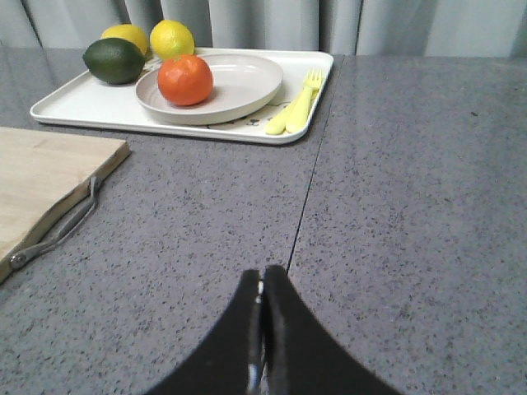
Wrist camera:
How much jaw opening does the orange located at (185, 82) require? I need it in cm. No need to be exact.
7 centimetres.
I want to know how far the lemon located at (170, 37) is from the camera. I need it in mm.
629 millimetres.
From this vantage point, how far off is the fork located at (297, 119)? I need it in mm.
479 millimetres.
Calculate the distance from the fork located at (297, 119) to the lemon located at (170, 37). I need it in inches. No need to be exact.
11 inches.
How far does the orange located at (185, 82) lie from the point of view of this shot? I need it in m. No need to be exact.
0.51 metres.
